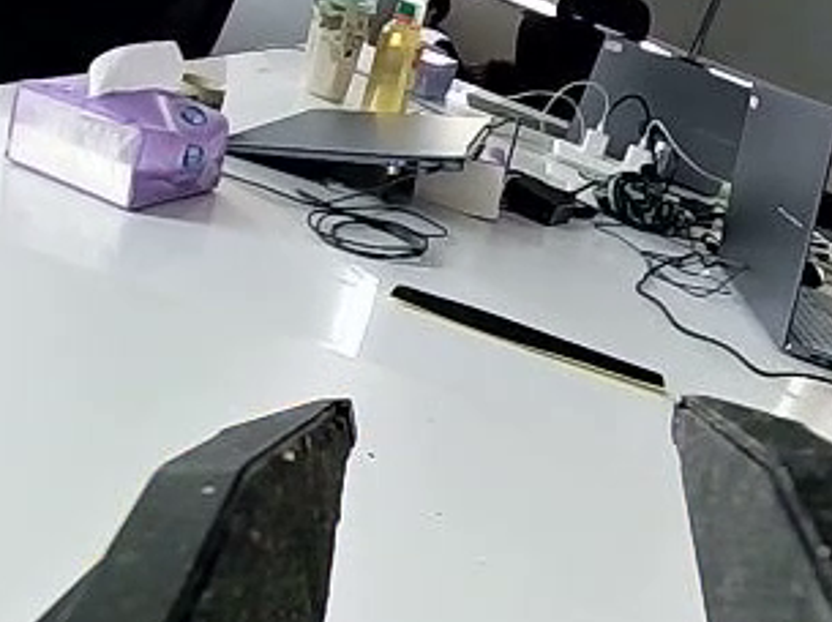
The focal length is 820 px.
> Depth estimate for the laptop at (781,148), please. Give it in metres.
0.881
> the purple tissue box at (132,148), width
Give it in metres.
0.073
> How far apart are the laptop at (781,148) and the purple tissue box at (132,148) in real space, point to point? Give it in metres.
0.645
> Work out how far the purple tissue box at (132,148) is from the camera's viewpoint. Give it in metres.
0.551
